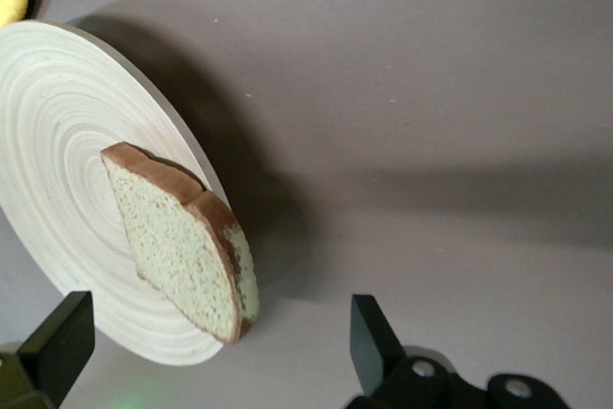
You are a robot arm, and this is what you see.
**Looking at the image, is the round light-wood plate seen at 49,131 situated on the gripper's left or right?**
Going by the photo, left.

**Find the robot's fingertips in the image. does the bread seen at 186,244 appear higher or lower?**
The bread seen at 186,244 is higher in the image.

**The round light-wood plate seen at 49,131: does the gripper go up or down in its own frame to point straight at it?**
Move the gripper up.

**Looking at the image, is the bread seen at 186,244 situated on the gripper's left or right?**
Going by the photo, left.

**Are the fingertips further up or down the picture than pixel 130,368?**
The fingertips are further up in the picture.

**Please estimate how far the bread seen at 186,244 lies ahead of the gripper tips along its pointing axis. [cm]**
Still 9.1 cm.

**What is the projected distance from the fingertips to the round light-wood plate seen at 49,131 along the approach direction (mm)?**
Approximately 211 mm.

